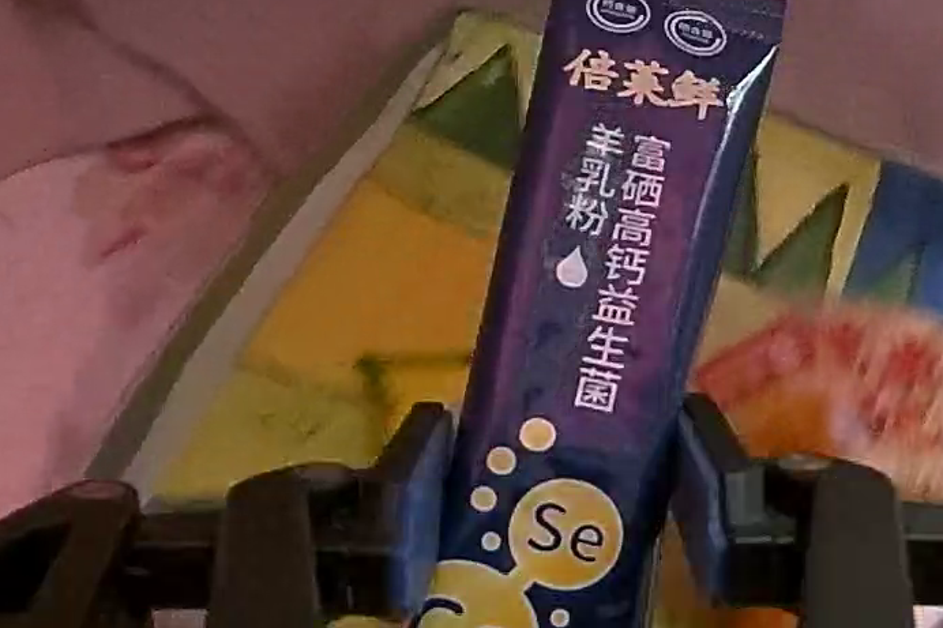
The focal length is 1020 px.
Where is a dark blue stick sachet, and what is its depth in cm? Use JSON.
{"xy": [622, 270], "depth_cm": 14.9}
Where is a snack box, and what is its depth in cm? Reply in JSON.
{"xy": [337, 270], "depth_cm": 31.0}
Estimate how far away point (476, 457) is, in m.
0.137
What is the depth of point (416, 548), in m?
0.106
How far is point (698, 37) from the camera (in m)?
0.169
